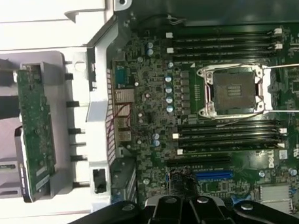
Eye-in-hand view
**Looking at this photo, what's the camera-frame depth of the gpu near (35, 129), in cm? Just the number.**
32.5

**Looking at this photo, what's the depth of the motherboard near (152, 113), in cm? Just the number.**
35.9

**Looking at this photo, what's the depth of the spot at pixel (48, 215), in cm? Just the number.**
39.7

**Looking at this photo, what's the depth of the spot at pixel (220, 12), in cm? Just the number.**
29.4

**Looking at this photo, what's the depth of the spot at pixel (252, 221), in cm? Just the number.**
9.3

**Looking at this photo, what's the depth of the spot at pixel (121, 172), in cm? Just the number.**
30.6

